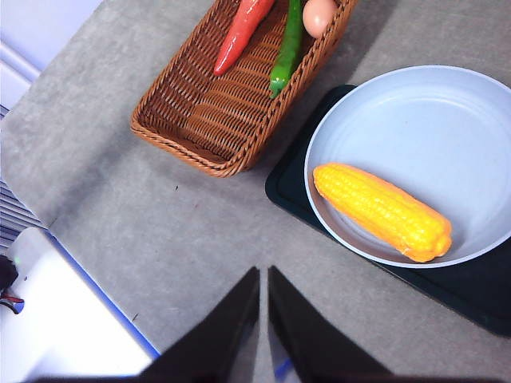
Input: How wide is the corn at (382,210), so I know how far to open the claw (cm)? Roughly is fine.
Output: Roughly 4 centimetres.
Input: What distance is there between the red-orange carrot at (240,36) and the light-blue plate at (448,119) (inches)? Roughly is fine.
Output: About 11 inches, straight-line.
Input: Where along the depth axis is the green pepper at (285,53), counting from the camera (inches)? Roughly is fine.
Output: Estimated at 17 inches.
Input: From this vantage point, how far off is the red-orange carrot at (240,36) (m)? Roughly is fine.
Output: 0.47 metres from the camera.
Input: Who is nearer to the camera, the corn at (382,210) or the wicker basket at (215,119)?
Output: the corn
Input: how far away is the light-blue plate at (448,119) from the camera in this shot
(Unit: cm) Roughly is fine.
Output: Its depth is about 34 centimetres.
